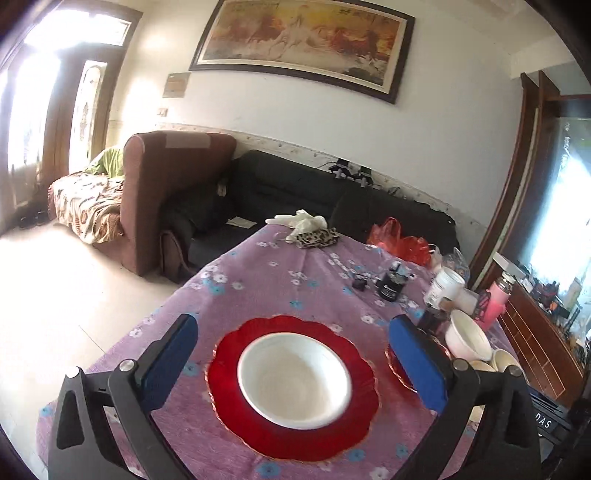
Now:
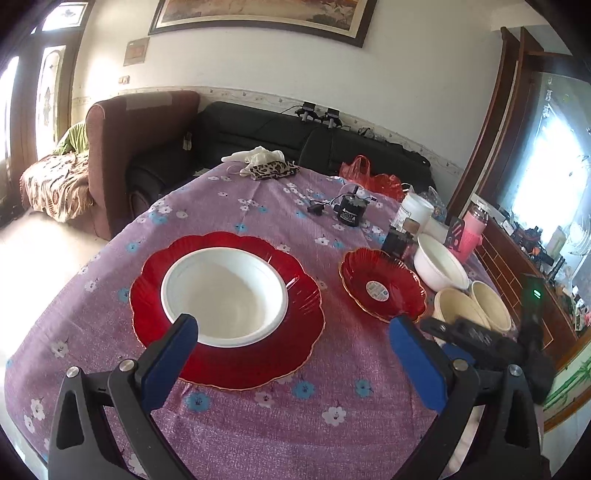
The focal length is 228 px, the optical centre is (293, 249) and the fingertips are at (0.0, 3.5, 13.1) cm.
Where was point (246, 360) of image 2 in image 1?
[314, 440]
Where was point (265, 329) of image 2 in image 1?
[332, 415]
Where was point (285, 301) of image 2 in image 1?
[350, 389]
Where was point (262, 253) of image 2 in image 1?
[326, 340]
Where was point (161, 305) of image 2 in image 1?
[239, 386]
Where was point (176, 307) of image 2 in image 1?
[250, 387]
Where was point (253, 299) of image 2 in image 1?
[319, 384]
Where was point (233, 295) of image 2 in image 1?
[301, 379]
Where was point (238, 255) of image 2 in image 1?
[305, 341]
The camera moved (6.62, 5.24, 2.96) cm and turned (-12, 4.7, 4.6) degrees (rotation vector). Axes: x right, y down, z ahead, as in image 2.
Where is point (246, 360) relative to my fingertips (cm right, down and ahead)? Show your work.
Match in image 1: (314, 440)
Lens distortion: too large to triangulate
Estimated depth: about 17.3 cm
Right of the camera: about -4.0 cm
Down from the camera: about 9.4 cm
From the fingertips = (right, down, depth) - fingertips = (-4.0, 9.4, 17.3) - (0.0, 3.5, 13.1) = (-4.0, 5.9, 4.2) cm
Is that point where the fingertips would close? no
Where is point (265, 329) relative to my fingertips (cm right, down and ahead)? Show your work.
Match in image 1: (332, 415)
Lens distortion: too large to triangulate
Estimated depth: about 19.8 cm
Right of the camera: about -2.6 cm
Down from the camera: about 7.4 cm
From the fingertips = (right, down, depth) - fingertips = (-2.6, 7.4, 19.8) - (0.0, 3.5, 13.1) = (-2.6, 3.9, 6.7) cm
Is that point where the fingertips would close? no
